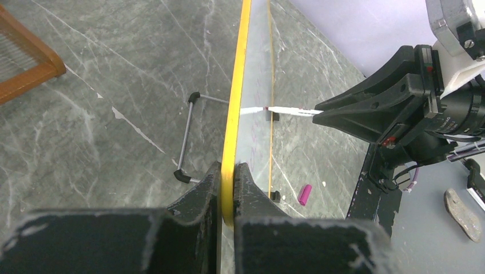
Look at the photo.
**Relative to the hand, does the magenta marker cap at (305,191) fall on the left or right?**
Right

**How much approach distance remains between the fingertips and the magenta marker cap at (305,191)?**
0.131 m

